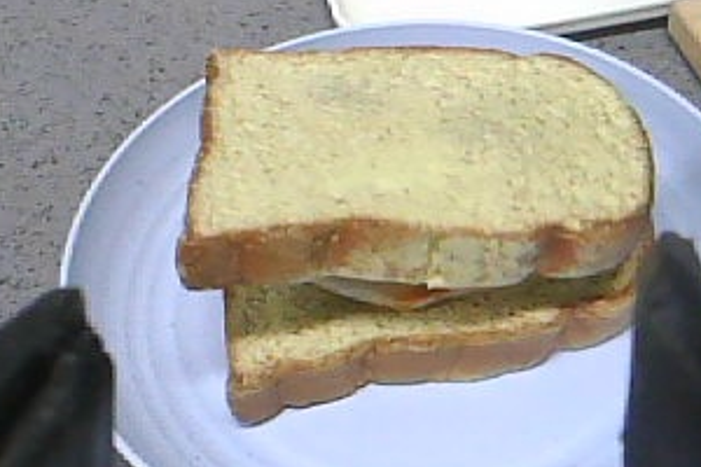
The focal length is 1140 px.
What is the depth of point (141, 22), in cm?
51.2
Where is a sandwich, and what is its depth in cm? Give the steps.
Position in the image: (414, 213)
Endpoints: (180, 236), (650, 229)
Span in pixels = sqrt((650 - 180)**2 + (236 - 229)**2) = 470 px
True span ~ 13.7 cm
Distance = focal length * true span / span in pixels = 1140 * 13.7 / 470 = 33.2 cm
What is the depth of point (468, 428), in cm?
34.5
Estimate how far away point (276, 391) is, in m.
0.340
